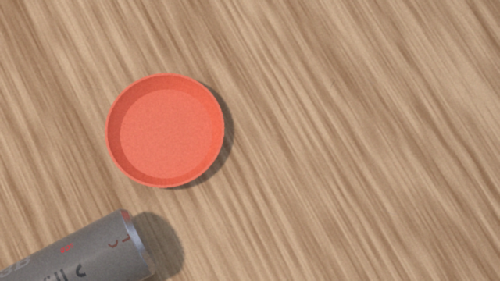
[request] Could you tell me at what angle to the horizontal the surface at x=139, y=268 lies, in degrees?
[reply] 54
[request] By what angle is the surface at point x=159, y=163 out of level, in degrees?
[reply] 0
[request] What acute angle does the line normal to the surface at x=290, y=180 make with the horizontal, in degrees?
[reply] 90
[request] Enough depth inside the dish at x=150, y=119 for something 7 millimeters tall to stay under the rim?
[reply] Yep.
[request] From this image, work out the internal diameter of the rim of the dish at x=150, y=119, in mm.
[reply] 88
